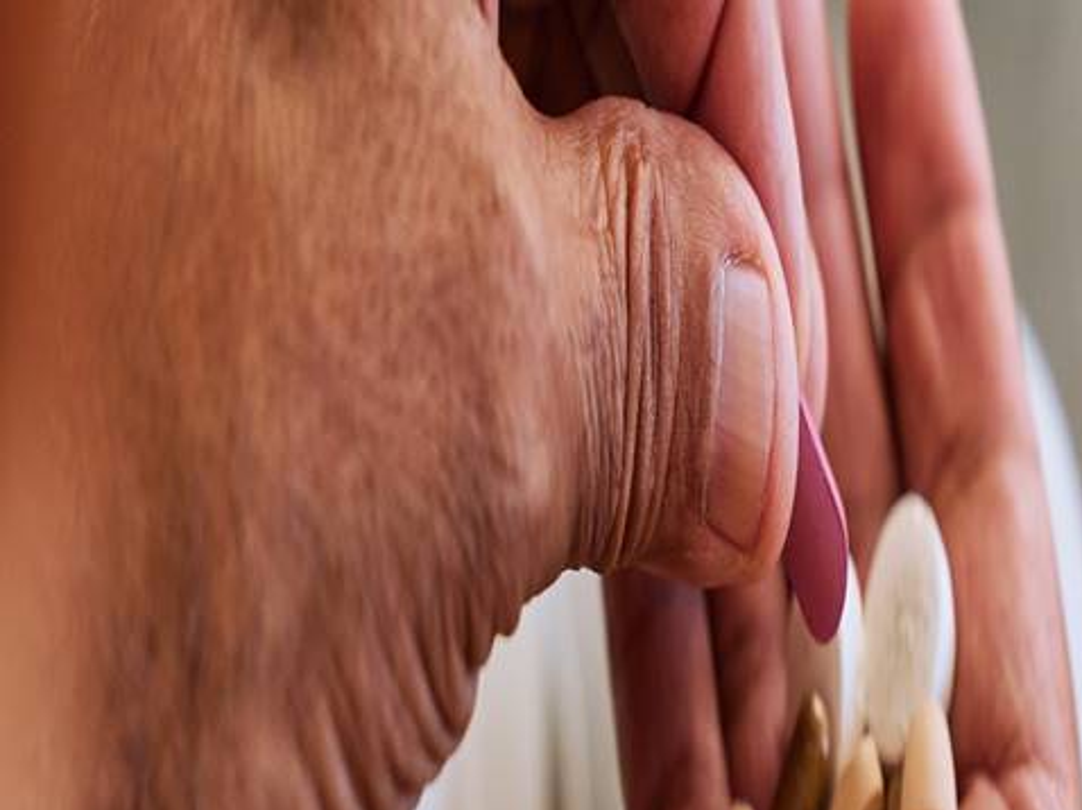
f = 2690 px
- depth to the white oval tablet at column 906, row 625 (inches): 6.4
